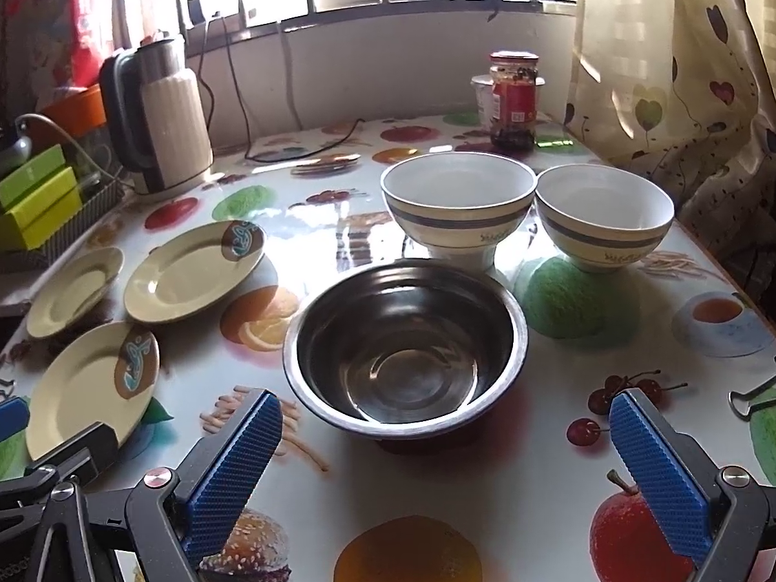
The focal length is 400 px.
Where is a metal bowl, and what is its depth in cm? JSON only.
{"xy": [406, 349], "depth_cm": 23.9}
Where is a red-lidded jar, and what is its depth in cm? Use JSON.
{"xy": [513, 69], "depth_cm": 45.4}
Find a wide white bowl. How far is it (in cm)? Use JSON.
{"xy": [603, 215], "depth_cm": 31.1}
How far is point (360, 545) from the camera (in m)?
0.146
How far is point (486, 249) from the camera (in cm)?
27.2
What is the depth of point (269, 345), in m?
0.249
